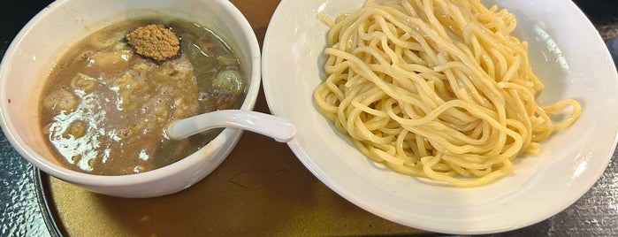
Query: is the white plastic spoon more distant from the lens than the surface at (186, 46)
Result: no
Query: Find the distance between the surface at (393, 73) and the camera.
Result: approximately 50.3 cm
Query: depth of the surface at (302, 6)
Result: approximately 52.8 cm
Query: So how far is the surface at (302, 6) from the white plastic spoon at (233, 121)?
Result: approximately 16.8 cm
Query: How far does the surface at (305, 194) lie from the point of view of this shot?
Result: approximately 48.1 cm
